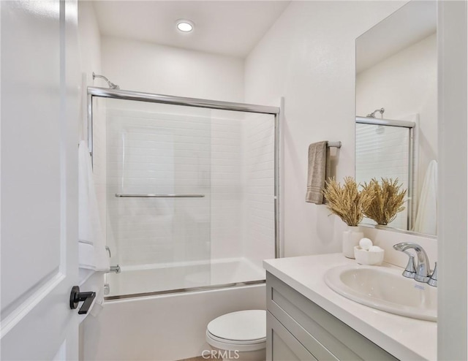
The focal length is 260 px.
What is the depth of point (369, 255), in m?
1.176
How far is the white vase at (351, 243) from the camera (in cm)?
132.9
